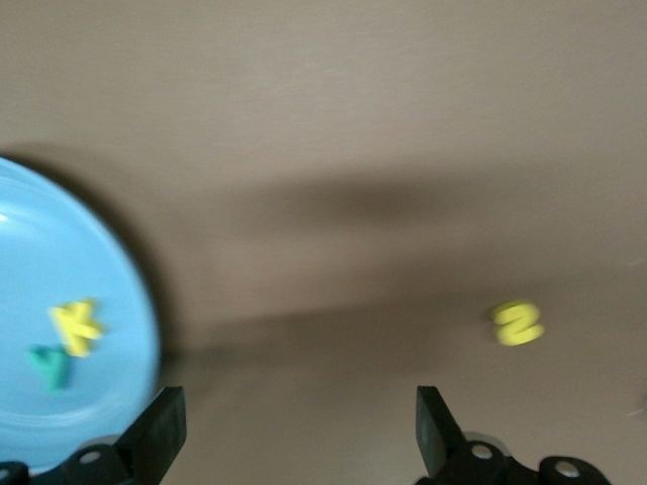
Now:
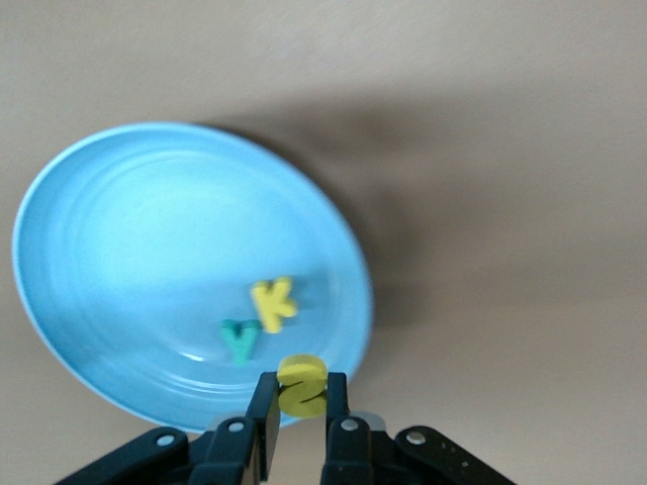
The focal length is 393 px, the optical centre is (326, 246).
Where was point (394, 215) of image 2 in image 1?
[185, 236]
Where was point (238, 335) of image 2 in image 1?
[42, 360]
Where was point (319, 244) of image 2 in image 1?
[107, 262]
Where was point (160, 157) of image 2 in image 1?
out of view
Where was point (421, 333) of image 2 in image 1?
[231, 358]
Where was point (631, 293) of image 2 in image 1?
[426, 313]
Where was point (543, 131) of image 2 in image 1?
[307, 155]
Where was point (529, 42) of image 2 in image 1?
[277, 76]
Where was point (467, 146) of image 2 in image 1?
[240, 169]
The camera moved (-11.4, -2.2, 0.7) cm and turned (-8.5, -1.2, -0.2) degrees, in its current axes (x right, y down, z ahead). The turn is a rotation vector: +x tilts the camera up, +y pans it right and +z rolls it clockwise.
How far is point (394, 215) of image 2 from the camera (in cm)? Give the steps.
In image 1: (185, 236)
Lens distortion: small
Without the rotation = (185, 236) rotated by (8.5, 1.2, 0.2) degrees = (192, 177)
Disparity in x = 192 - 394 = -202 px
Pixels from centre = 192 - 326 = -134 px
Depth = (focal length * move right - pixels from centre * move ahead) / disparity = (393 * (-11.4) - (-134) * 0.7) / (-202) = (-4480.2 - (-93.8)) / (-202) = -4386.4 / (-202) = 21.7 cm
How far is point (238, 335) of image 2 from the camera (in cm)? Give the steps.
In image 1: (42, 360)
Lens distortion: small
Without the rotation = (42, 360) rotated by (8.5, 1.2, 0.2) degrees = (62, 297)
Disparity in x = 62 - 238 = -176 px
Pixels from centre = 62 - 326 = -264 px
Depth = (focal length * move right - pixels from centre * move ahead) / disparity = (393 * (-11.4) - (-264) * 0.7) / (-176) = (-4480.2 - (-184.8)) / (-176) = -4295.4 / (-176) = 24.4 cm
